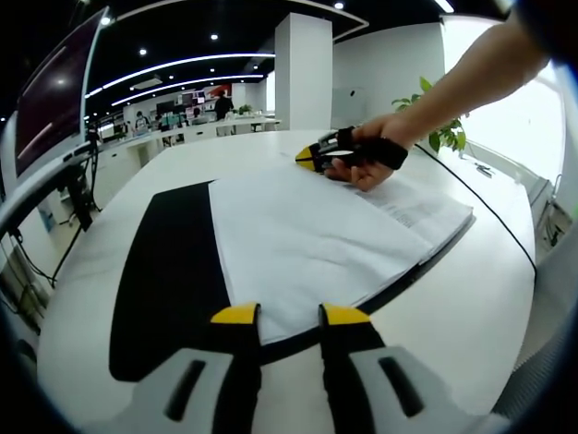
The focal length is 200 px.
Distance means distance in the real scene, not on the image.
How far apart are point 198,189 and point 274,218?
172 mm

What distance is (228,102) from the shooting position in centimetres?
367.3

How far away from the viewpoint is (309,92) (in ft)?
8.07

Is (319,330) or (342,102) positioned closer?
(319,330)

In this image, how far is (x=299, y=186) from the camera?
287 millimetres

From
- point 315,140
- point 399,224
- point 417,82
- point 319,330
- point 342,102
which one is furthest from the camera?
point 342,102

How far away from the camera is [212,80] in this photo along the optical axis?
4979 millimetres

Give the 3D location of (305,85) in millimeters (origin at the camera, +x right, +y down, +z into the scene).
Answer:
(234, -1929, 2376)

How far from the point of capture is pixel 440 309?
10.7 cm

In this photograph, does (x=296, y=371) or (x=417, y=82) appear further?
(x=417, y=82)

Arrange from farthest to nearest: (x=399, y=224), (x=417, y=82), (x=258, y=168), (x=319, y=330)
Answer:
1. (x=417, y=82)
2. (x=258, y=168)
3. (x=399, y=224)
4. (x=319, y=330)

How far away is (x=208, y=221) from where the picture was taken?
22.1 cm

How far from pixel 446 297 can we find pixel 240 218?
0.23 m

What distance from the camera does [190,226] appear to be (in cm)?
21.1

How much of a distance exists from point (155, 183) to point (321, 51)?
10.274 ft

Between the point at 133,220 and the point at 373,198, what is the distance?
0.35 m

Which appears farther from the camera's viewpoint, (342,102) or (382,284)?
(342,102)

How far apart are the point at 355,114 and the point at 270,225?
11.199 feet

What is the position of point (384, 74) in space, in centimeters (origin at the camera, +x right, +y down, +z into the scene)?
(147.3, -220.9, 213.1)

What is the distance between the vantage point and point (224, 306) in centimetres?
12.4

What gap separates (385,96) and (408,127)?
2992 millimetres

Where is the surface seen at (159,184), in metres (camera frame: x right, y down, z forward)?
(-0.281, -0.071, 0.349)

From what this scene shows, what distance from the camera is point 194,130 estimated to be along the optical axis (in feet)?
6.22
